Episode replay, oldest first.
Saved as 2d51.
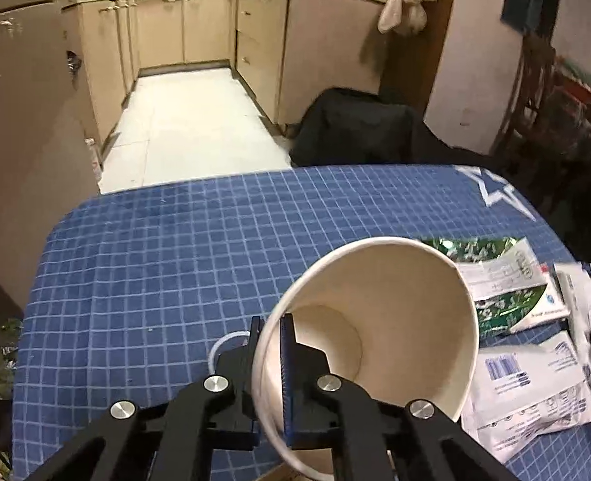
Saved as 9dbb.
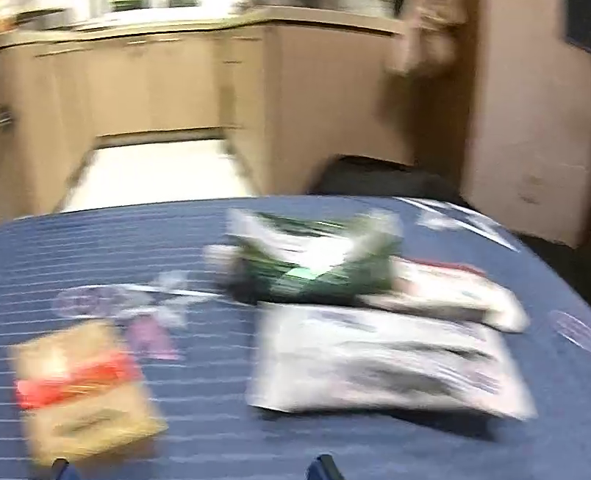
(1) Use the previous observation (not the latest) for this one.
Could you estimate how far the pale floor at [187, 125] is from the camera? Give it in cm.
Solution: 145.0 cm from the camera.
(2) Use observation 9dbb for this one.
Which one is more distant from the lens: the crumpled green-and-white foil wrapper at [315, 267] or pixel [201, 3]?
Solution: That would be pixel [201, 3].
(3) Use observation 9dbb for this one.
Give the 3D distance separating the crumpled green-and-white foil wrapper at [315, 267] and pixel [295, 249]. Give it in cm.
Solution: The distance is about 1.8 cm.
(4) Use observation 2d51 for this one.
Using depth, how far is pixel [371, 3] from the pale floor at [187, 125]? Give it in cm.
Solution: Approximately 109.8 cm.
